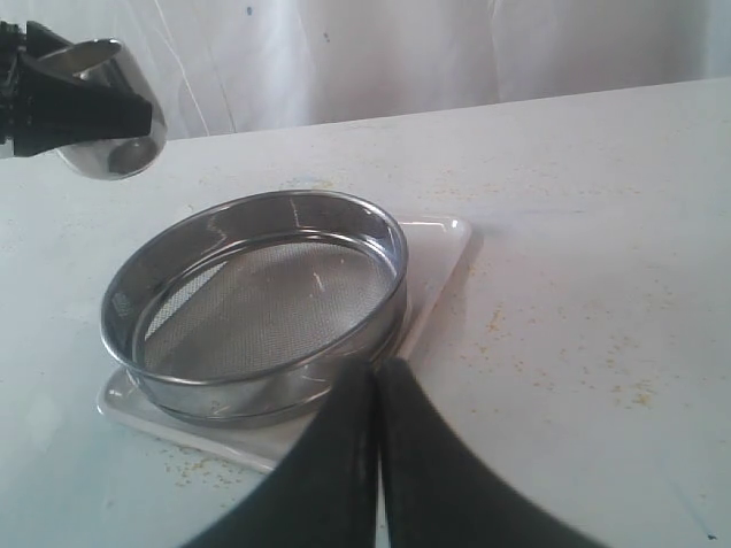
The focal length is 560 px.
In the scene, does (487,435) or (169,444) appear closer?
(487,435)

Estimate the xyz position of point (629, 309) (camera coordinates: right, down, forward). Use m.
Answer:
(0.168, 0.022, 0.364)

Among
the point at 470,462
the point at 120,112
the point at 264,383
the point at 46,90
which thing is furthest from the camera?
the point at 264,383

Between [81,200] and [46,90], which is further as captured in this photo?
[81,200]

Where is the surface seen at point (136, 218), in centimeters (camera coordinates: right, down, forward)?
(-24.6, -6.0, 61.0)

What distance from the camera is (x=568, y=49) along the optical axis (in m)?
0.692

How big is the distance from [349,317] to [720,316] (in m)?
0.231

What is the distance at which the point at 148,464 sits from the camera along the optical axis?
0.337m

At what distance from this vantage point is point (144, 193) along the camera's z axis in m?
0.661

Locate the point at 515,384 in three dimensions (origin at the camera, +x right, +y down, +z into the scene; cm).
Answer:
(8.7, 6.4, 33.3)

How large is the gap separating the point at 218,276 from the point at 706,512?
35.8 centimetres

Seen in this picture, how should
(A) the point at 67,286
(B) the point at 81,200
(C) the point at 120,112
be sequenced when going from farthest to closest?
1. (B) the point at 81,200
2. (A) the point at 67,286
3. (C) the point at 120,112

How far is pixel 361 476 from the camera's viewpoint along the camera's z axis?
77 mm

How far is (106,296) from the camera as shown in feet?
1.241

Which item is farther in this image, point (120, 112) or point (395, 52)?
point (395, 52)

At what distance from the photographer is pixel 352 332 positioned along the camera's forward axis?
324 millimetres

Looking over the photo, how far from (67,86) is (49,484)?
22.9 cm

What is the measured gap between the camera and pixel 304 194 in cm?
45.1

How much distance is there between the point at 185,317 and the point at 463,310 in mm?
210

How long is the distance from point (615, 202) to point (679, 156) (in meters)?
0.095

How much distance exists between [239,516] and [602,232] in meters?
0.419

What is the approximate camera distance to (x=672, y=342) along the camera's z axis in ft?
1.103

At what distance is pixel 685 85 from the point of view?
2.021 ft
